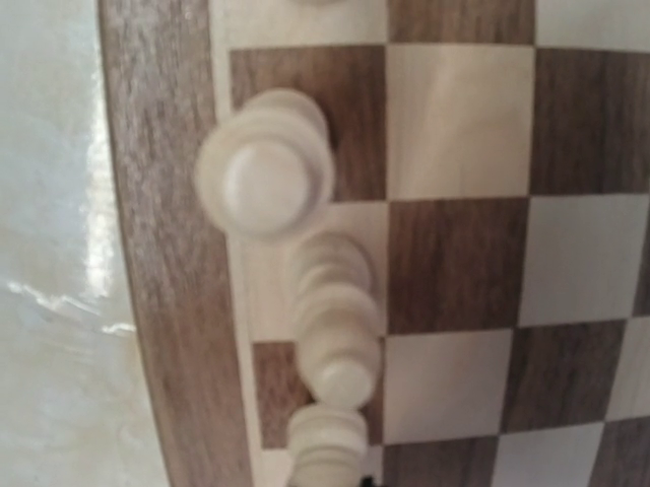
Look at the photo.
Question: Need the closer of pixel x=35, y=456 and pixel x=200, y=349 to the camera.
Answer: pixel x=200, y=349

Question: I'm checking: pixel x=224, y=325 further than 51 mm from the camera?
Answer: Yes

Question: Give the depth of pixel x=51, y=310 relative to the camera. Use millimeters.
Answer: 135

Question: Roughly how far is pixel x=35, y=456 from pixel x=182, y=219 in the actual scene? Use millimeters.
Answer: 112

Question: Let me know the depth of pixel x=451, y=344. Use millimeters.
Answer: 114

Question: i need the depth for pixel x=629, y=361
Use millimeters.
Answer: 117

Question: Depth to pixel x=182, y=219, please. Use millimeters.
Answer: 103

